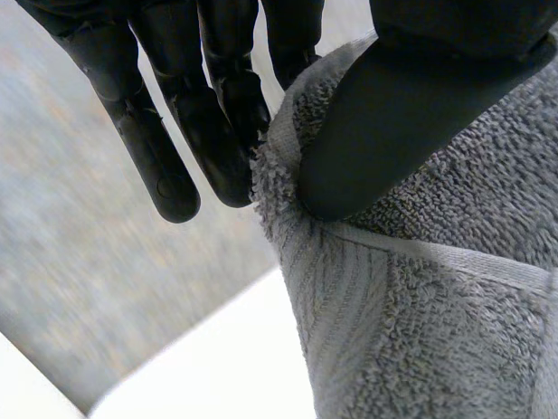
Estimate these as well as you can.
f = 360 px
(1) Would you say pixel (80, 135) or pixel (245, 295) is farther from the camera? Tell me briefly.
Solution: Between pixel (80, 135) and pixel (245, 295), the object deeper in the scene is pixel (245, 295).
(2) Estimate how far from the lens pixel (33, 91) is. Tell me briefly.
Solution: The distance from the camera to pixel (33, 91) is 0.53 m.
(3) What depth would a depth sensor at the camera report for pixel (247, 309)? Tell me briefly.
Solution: Pixel (247, 309) sits 0.63 m from the camera.
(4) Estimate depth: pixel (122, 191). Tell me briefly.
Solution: Pixel (122, 191) lies at roughly 0.60 m from the camera.
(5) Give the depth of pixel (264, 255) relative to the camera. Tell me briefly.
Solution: Seen from the camera, pixel (264, 255) lies at a depth of 0.70 m.
